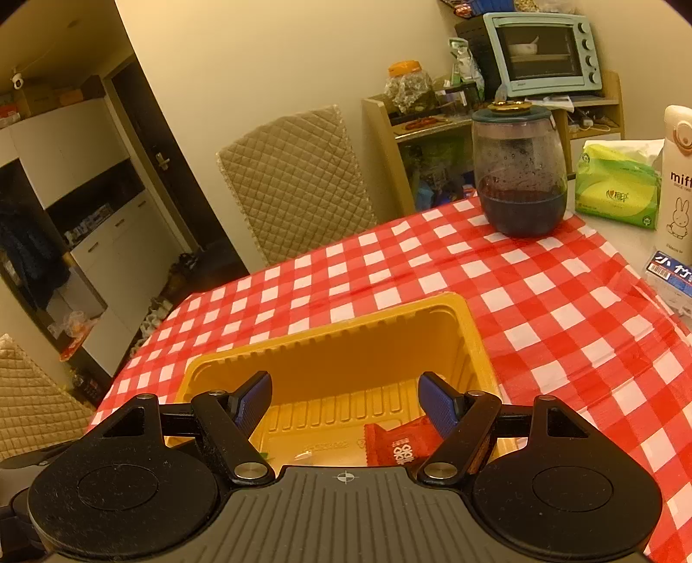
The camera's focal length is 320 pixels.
The estimated depth of pixel (450, 186) from the camera is 1.139 meters.
The camera is separated from the tray at (329, 342) by 0.270 meters.
Comparing the red packet at (396, 446) with pixel (408, 44), the object at greater depth is pixel (408, 44).
The range from the camera to pixel (436, 162) is 1.158 meters.
In camera coordinates, pixel (376, 26) has a depth of 0.866 meters.
